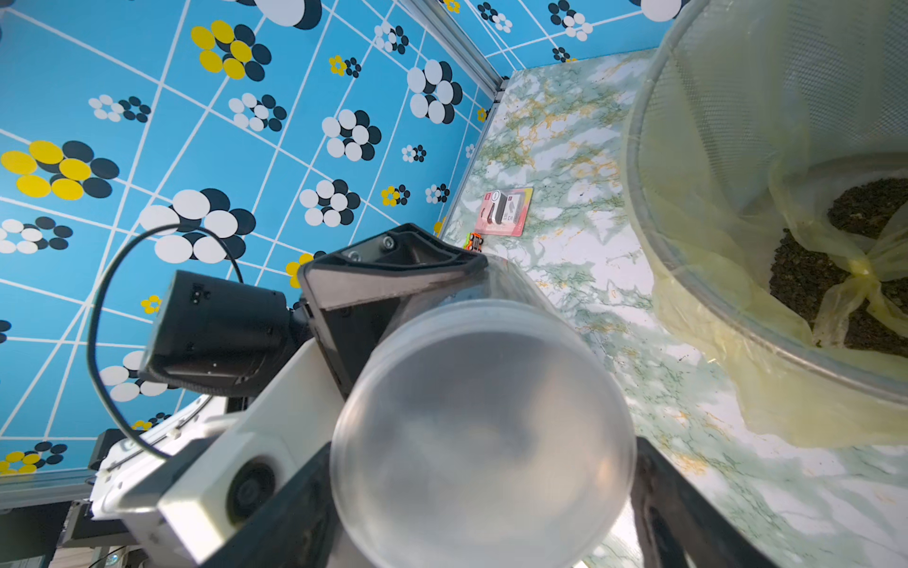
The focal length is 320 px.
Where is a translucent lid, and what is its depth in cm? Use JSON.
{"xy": [528, 454], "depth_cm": 8.5}
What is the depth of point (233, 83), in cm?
54.1
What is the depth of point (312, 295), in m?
0.14
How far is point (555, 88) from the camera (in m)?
0.64
